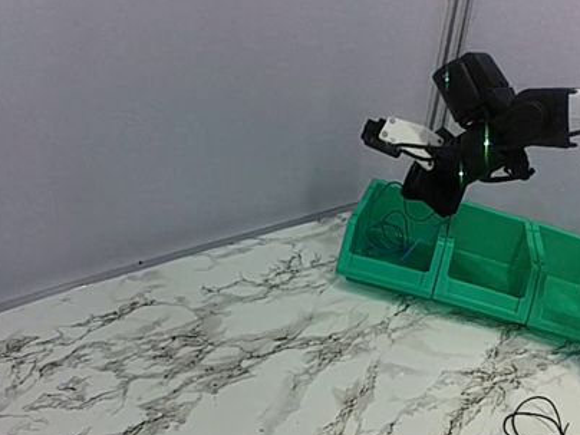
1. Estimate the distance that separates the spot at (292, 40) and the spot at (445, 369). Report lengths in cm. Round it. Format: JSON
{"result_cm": 45}
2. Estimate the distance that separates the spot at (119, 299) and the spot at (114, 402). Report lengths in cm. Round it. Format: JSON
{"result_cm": 16}
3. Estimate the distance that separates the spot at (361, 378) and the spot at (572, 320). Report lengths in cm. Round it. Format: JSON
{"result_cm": 27}
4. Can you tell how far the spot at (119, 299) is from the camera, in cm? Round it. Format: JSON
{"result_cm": 54}
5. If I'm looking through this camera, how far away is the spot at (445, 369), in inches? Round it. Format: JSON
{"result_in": 19}
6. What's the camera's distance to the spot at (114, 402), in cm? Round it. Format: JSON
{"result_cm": 41}
